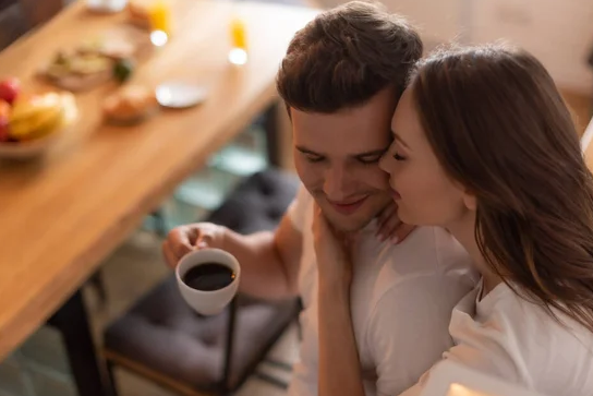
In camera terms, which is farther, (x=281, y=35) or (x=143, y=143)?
(x=281, y=35)

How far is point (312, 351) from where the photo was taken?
1.25 meters

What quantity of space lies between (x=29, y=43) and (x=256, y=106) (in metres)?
0.77

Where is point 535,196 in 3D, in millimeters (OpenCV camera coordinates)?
(286, -1, 904)

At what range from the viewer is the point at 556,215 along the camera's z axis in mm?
919

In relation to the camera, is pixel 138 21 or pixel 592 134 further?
pixel 138 21

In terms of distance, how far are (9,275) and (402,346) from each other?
0.86m

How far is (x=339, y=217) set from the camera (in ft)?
3.84

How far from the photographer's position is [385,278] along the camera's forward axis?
111cm

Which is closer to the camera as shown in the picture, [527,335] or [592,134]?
[527,335]

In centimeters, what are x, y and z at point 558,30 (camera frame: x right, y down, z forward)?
(114, -73, 330)

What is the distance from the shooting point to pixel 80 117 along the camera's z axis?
195 cm

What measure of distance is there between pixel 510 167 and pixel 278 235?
0.70 metres

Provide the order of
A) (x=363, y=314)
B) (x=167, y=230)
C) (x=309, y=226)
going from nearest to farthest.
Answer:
(x=363, y=314), (x=309, y=226), (x=167, y=230)

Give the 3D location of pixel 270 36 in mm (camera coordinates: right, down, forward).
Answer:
(-76, -479, 2239)

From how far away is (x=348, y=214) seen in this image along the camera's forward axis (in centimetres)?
115

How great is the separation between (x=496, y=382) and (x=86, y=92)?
1578 millimetres

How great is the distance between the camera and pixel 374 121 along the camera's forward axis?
1047 millimetres

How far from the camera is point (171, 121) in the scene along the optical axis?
6.35 ft

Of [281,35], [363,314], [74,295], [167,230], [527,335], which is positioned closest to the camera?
[527,335]

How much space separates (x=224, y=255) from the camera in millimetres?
1208

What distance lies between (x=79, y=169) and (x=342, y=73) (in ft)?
3.20

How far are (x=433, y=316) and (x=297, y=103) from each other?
35 centimetres
